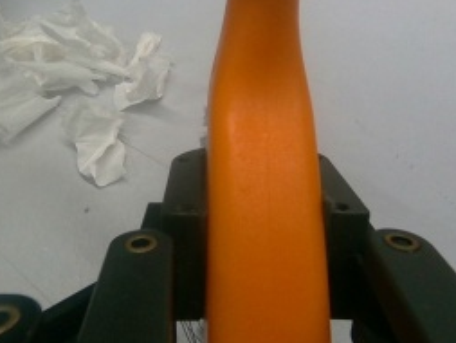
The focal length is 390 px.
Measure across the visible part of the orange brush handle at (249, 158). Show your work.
Actual size ≈ 2.3 cm
Edges: (209, 158), (316, 158)
Apparent size = 316 - 209 = 107 px
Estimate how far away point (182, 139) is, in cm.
24.1
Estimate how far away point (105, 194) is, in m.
0.221
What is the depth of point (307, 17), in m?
0.312
